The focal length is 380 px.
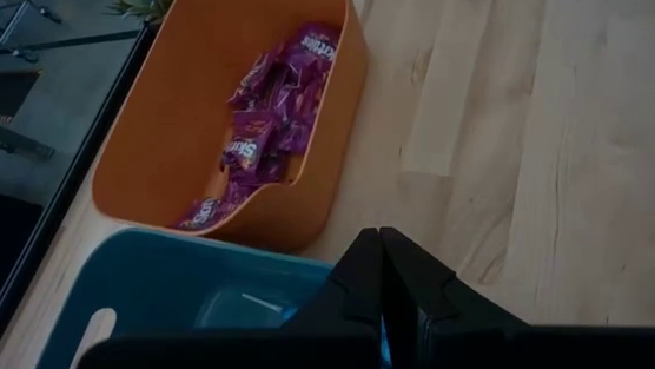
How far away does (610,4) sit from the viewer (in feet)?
0.969

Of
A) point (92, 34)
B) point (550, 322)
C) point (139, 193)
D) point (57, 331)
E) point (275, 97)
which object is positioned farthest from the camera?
point (92, 34)

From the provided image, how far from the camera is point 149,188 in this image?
14.22 inches

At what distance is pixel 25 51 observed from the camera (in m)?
3.183

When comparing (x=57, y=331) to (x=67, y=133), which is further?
(x=67, y=133)

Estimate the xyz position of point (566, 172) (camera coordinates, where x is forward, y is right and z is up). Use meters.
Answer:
(0.265, 0.170, 0.008)

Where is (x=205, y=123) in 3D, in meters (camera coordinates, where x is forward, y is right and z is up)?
(0.412, -0.131, 0.066)

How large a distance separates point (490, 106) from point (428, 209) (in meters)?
0.101

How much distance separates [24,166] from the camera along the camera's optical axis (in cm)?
253.4

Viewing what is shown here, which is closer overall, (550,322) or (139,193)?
(550,322)

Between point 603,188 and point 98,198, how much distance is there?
0.382m

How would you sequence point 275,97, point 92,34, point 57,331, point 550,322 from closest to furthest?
point 550,322 < point 57,331 < point 275,97 < point 92,34

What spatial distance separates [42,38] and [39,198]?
5.964 ft

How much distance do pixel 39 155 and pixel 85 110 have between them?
0.421 m

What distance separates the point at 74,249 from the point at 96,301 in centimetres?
26.8

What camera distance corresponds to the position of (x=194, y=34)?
0.397 m

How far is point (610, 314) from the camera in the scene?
0.224 metres

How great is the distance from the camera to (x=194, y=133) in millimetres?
402

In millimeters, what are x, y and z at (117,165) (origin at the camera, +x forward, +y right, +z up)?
(337, -184, 17)

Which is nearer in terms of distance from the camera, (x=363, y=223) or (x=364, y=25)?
(x=363, y=223)

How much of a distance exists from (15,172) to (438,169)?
3096 millimetres

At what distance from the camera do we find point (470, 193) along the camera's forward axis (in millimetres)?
292

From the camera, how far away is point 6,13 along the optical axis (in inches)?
127.06
